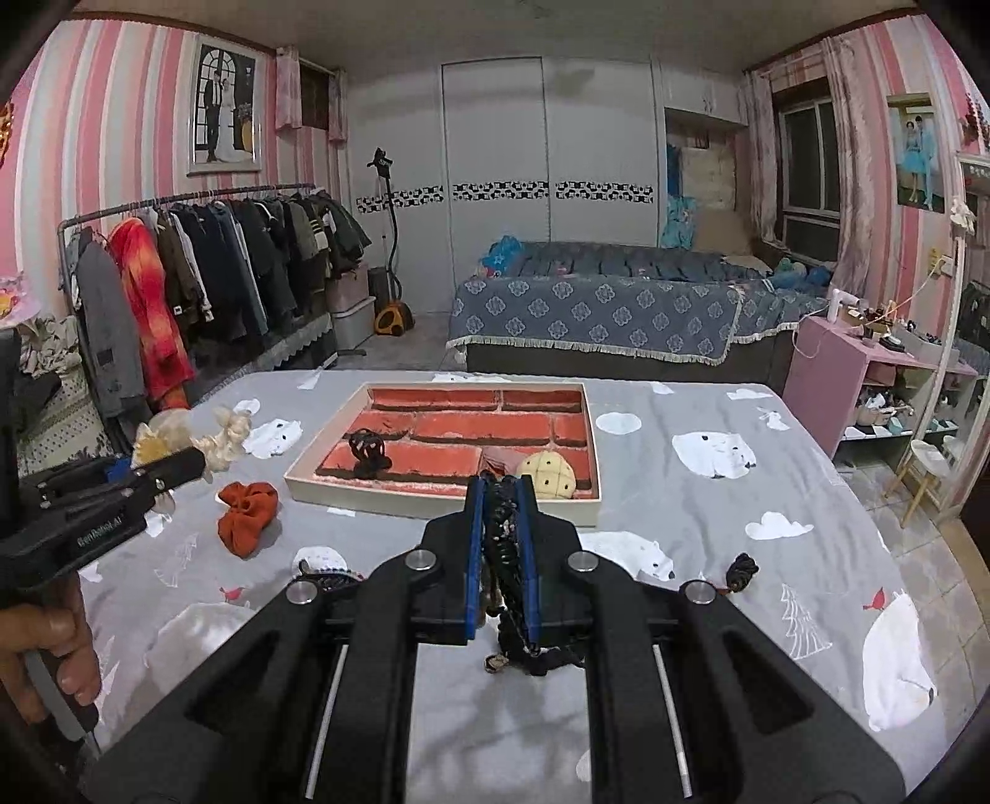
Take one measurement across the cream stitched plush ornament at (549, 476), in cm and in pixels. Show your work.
Actual size ≈ 5.6 cm
Opposite edges: (531, 455), (568, 499)
Size in pixels = sqrt((568 - 531)^2 + (499 - 455)^2) = 57 px
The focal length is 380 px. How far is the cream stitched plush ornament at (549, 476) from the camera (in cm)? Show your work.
Depth = focal length * actual size / size in pixels = 380 * 5.6 / 57 = 37.3 cm
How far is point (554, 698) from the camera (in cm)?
19.0
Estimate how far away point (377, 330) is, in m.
3.28
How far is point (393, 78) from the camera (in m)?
2.64
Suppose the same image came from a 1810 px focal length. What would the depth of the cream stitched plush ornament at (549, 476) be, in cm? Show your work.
Depth = focal length * actual size / size in pixels = 1810 * 5.6 / 57 = 177.8 cm
